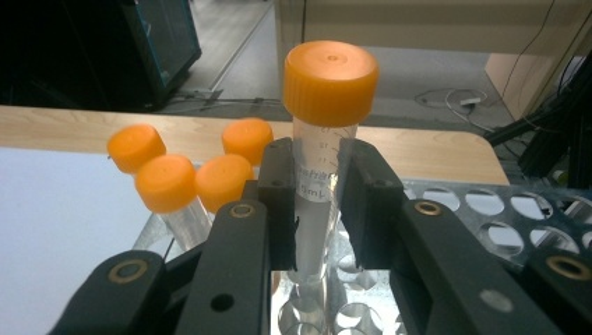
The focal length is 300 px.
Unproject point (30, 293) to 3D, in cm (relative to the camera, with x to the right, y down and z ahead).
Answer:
(-18.4, 8.7, 20.9)

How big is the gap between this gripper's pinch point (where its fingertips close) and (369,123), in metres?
1.44

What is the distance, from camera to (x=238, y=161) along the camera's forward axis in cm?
10.9

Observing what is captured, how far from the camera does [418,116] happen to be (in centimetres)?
151.6

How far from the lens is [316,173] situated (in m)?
0.08

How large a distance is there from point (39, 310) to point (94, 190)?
10.8cm

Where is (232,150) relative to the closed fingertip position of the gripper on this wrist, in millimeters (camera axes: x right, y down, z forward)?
(-34, -16, 7)

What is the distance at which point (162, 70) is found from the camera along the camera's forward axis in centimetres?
149.2

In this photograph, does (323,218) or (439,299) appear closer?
(439,299)

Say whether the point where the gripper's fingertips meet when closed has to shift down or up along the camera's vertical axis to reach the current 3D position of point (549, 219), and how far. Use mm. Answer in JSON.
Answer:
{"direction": "down", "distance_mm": 18}

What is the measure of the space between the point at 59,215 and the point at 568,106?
1.32 meters

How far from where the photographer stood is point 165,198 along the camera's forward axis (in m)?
0.10

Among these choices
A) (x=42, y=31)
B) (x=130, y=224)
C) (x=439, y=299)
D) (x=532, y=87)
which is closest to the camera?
(x=439, y=299)

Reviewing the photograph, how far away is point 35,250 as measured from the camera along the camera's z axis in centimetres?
23.3

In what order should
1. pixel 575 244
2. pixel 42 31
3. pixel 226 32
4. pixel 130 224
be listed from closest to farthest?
pixel 575 244, pixel 130 224, pixel 42 31, pixel 226 32

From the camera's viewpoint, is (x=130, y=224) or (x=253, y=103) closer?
(x=130, y=224)

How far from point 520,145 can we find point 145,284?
5.357 feet

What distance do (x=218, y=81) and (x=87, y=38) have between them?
717mm

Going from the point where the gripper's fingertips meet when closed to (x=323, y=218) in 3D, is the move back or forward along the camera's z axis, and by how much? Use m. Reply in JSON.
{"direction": "back", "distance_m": 0.018}

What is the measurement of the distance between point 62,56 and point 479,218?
1.49 meters

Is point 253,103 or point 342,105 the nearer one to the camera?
point 342,105

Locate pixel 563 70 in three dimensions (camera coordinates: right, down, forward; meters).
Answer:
(1.111, -0.407, 1.246)

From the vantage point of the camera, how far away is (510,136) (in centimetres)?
116.8

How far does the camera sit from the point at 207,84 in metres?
1.78

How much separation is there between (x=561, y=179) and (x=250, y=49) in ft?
6.19

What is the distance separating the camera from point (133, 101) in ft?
4.68

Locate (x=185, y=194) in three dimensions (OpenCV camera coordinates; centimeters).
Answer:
(-3.9, 0.9, 10.8)
